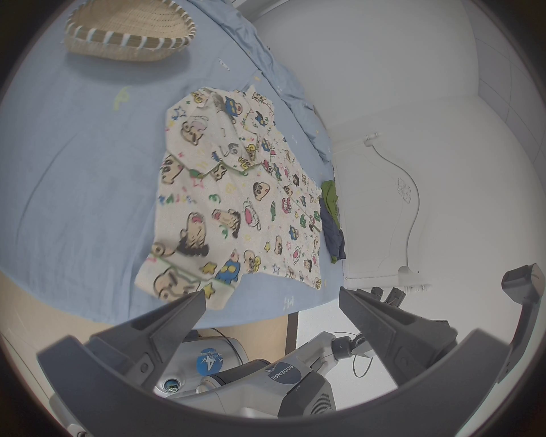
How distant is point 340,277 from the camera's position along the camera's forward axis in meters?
0.860

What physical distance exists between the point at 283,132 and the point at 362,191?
90.1 cm

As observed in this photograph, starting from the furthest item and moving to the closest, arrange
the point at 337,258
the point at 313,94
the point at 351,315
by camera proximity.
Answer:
the point at 313,94
the point at 337,258
the point at 351,315

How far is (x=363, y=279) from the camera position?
865mm

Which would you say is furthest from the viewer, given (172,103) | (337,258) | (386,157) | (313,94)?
(313,94)

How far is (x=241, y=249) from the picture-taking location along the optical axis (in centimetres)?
24.8

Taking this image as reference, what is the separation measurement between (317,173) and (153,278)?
848 mm

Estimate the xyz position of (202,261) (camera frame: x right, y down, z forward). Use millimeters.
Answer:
(-93, 57, 180)

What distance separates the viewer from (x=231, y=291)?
0.206 m

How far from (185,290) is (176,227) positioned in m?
0.078

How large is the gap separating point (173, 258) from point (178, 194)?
7.8 centimetres

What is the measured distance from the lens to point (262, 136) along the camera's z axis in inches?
15.05

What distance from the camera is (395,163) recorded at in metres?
0.979

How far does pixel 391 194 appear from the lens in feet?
3.057

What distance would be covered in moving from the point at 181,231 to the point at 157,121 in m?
0.170

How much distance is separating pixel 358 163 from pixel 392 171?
31.9cm

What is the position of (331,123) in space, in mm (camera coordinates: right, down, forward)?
(766, -1243, 1660)

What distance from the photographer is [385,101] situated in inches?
46.91

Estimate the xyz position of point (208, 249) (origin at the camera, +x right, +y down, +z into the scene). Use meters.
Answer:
(-0.089, 0.044, 0.193)

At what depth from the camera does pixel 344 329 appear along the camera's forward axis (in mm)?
793

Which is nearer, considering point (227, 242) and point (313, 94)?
point (227, 242)

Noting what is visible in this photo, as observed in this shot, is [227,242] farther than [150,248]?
Yes

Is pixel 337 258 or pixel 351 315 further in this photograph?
pixel 337 258
